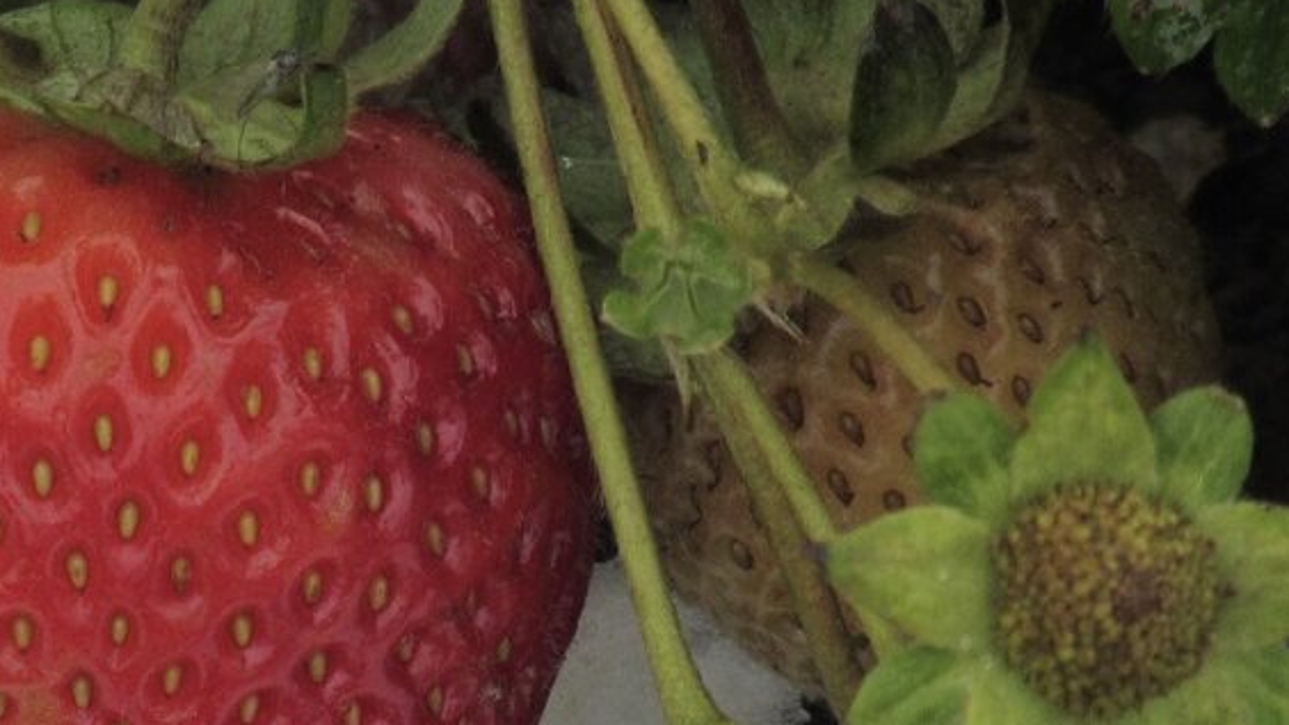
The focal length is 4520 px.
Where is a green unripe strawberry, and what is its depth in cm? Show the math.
Location: (972, 309)
Opposite edges: (666, 556), (1159, 172)
Apparent size = √((1159 − 666)² + (556 − 172)²) = 625 px
Actual size ≈ 2.8 cm
Depth = focal length × actual size / apparent size = 4520 × 2.8 / 625 = 20.2 cm
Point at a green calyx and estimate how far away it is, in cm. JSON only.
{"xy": [99, 49], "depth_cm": 19.6}
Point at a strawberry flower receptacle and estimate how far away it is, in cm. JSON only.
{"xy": [1091, 604], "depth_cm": 17.3}
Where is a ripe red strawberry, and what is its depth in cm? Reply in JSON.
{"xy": [177, 591], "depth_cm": 19.4}
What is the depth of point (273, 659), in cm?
19.6
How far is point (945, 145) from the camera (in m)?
0.202
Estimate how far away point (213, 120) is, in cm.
19.3
